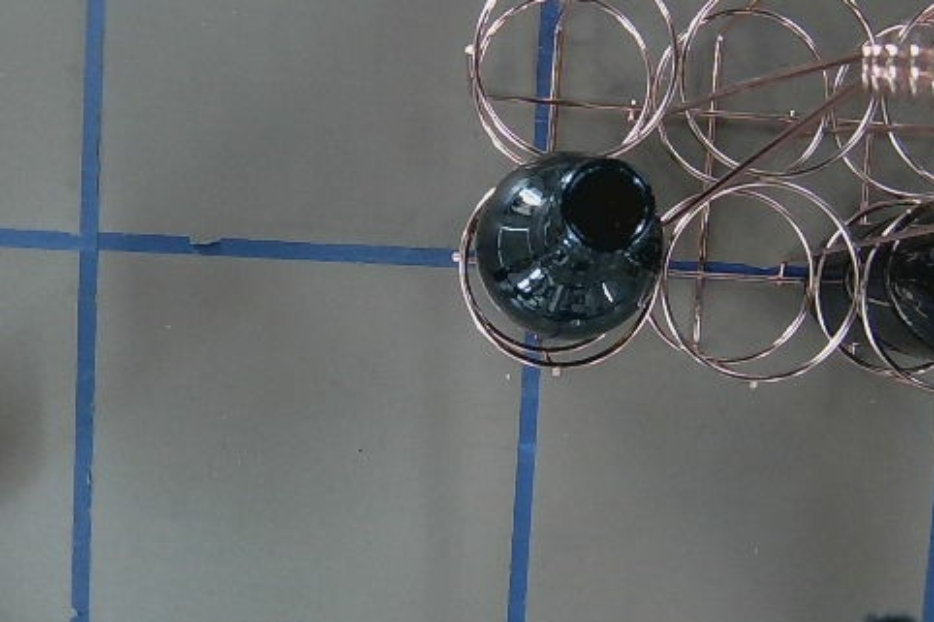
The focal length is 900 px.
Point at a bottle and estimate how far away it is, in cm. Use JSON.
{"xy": [570, 231], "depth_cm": 24.0}
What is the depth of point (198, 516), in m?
0.499
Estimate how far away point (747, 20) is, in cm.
48.8
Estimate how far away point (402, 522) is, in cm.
50.2
